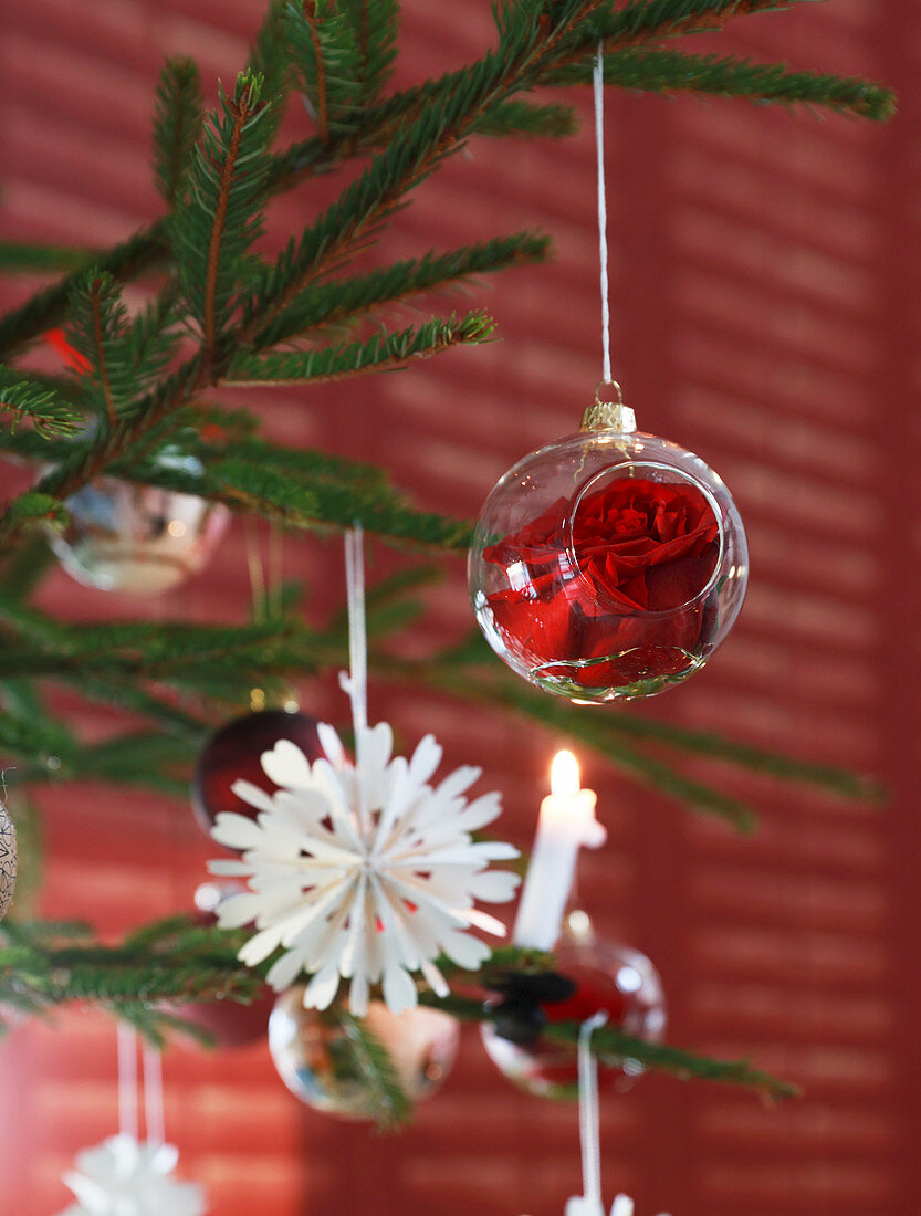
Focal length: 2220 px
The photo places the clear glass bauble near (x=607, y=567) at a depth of 24 inches.
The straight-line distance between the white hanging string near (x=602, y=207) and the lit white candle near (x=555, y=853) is 10 inches.
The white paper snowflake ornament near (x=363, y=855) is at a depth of 28 inches.
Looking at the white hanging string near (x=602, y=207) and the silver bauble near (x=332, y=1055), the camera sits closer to the white hanging string.
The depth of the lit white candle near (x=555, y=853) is 32 inches.
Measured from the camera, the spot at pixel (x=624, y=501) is 24 inches away.
